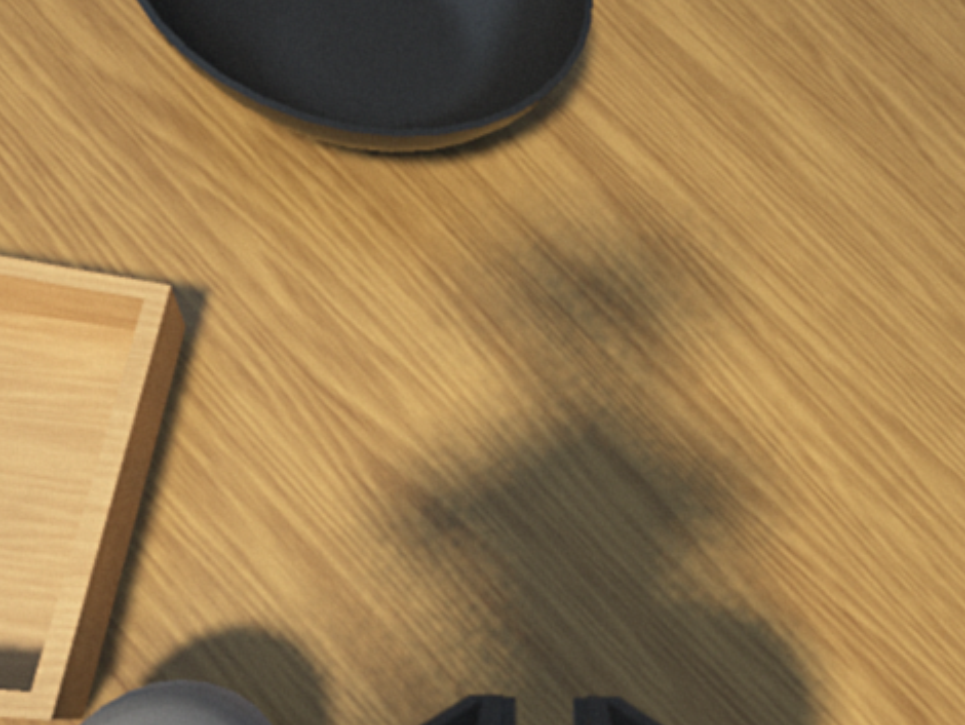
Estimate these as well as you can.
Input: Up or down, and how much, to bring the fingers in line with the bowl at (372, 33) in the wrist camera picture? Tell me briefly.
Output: Target offset 8.8 centimeters up.
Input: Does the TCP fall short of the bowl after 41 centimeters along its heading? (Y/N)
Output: N.
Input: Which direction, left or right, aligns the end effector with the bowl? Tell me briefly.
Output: Confirmed: left.
